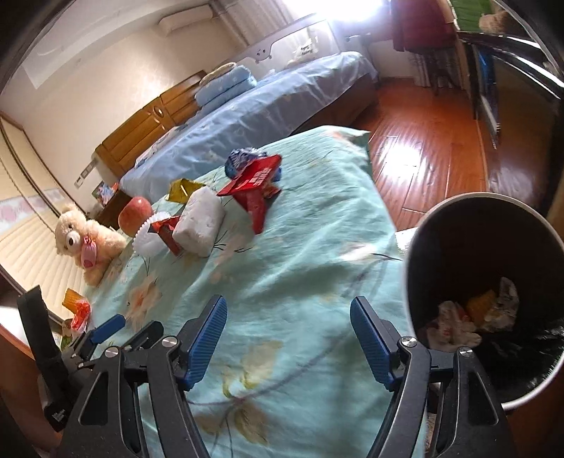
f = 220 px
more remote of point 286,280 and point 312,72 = point 312,72
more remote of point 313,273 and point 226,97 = point 226,97
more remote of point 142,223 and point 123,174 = point 123,174
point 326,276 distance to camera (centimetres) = 15.6
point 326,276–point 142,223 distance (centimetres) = 42.2
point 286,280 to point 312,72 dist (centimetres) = 122.6
